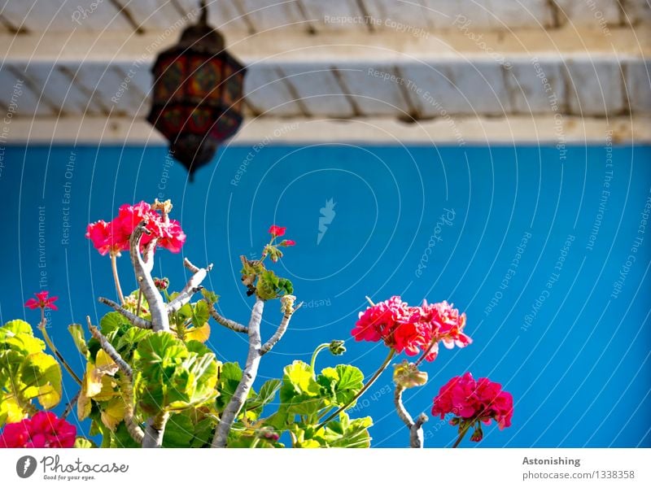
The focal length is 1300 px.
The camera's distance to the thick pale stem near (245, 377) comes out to 113.5 cm.
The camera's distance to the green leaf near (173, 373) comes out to 105.7 cm.
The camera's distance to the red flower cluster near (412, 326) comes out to 113.8 cm.
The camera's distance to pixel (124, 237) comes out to 118.8 cm.
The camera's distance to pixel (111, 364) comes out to 111.8 cm.
